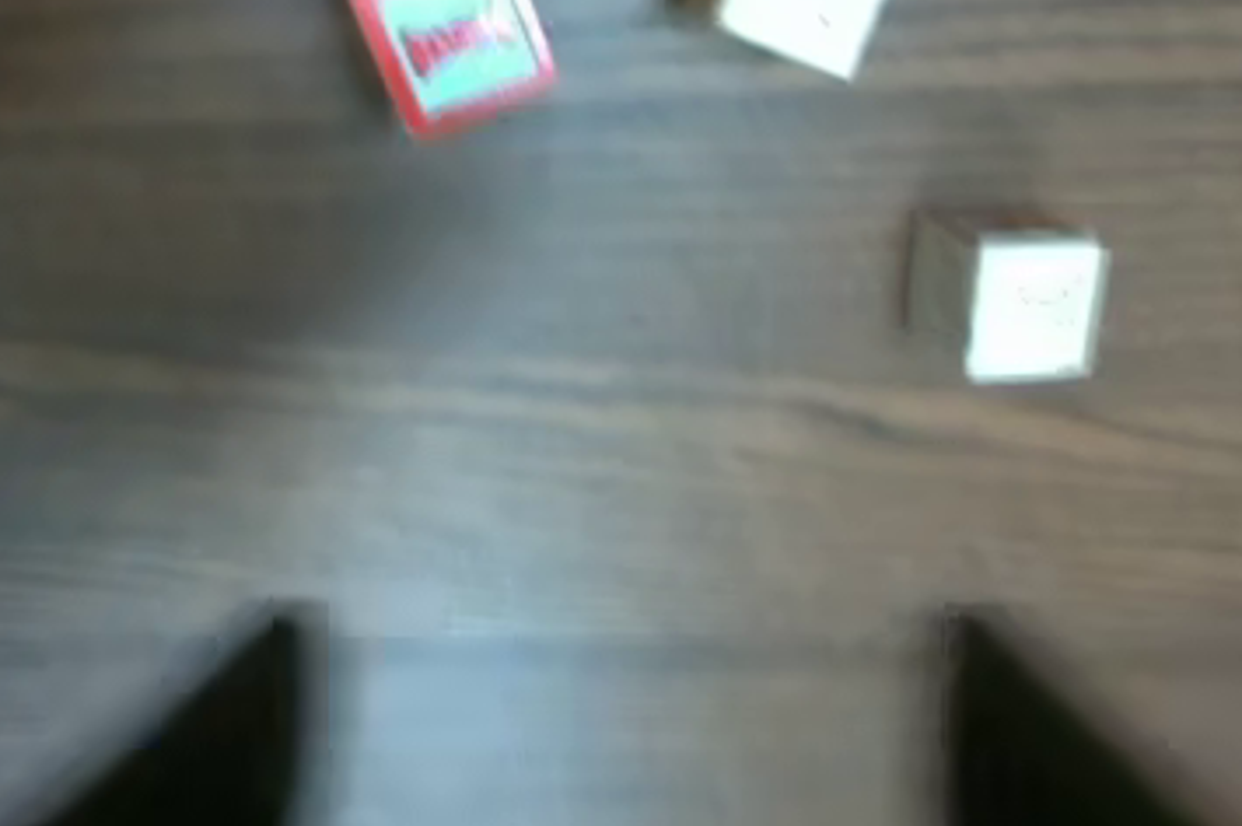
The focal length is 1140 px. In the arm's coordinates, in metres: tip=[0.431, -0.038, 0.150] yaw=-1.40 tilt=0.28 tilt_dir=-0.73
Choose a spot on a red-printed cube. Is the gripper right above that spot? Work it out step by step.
Red-printed cube: pixel (442, 1)
Where the gripper would land: (444, 219)
Gap right in the image ≈ -0.002 m
Gap up in the image ≈ 0.047 m
Image right, in the arm's axes = (cos(yaw), sin(yaw)) = (cos(-1.40), sin(-1.40)) = (0.170, -0.985)
Image up, in the arm's axes = (-sin(yaw), cos(yaw)) = (0.985, 0.170)
Move = gap right × image right + gap up × image up = -0.002 × (0.170, -0.985) + 0.047 × (0.985, 0.170) = (0.046, 0.010) m
Target = tip + move = (0.431, -0.038) + (0.046, 0.010) = (0.477, -0.028) m
Distance to move = √(0.046² + 0.010²) = 0.047 m
Lined up (within 0.02 m)? 0.047 ≥ 0.02, so no
